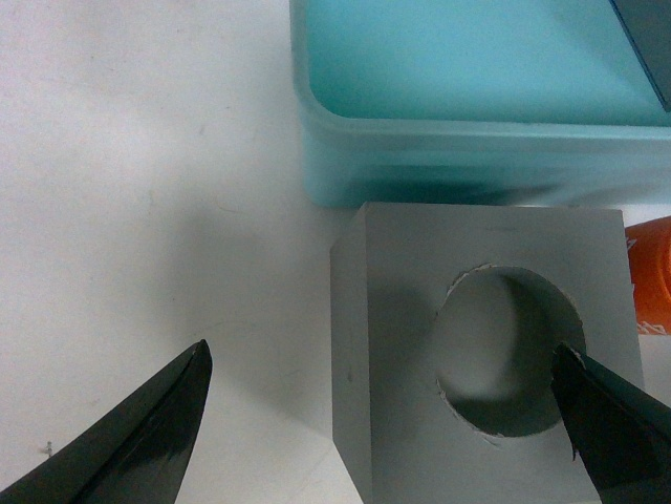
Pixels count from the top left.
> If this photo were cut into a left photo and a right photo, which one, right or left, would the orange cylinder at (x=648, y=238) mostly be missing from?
left
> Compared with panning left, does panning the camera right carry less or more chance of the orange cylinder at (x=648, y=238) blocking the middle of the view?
more
